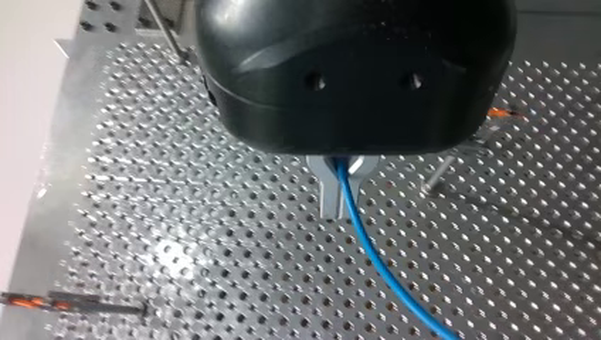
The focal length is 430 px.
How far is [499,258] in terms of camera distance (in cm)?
41.3

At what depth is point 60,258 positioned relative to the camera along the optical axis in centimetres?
42.9

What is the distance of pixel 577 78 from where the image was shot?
1.552ft

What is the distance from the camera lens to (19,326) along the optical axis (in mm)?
409

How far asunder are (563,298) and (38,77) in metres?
0.614

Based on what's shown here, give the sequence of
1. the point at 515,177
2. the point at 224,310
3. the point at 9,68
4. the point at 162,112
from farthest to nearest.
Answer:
the point at 9,68 > the point at 162,112 > the point at 515,177 > the point at 224,310

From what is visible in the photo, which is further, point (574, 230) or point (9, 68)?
point (9, 68)

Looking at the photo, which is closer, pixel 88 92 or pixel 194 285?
pixel 194 285

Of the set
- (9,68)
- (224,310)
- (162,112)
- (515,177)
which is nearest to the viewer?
(224,310)

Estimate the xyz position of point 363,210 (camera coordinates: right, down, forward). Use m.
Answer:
(0.060, 0.031, 0.434)

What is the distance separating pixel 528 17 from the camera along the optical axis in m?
0.500

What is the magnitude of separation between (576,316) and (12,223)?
1.842 feet

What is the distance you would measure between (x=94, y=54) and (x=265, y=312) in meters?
0.355

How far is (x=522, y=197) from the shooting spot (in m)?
0.432

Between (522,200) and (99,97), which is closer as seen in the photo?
(522,200)

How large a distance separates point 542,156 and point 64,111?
515mm

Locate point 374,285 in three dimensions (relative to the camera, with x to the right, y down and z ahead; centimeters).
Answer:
(6.8, 10.1, 41.1)

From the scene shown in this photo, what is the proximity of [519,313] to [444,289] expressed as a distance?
7.0 centimetres

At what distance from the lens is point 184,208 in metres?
0.440

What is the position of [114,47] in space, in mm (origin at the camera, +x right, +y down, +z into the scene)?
(-222, -154, 505)

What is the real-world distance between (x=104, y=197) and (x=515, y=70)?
18.24 inches

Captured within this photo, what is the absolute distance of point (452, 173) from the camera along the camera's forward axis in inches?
17.43

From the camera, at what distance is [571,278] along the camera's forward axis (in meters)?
0.406
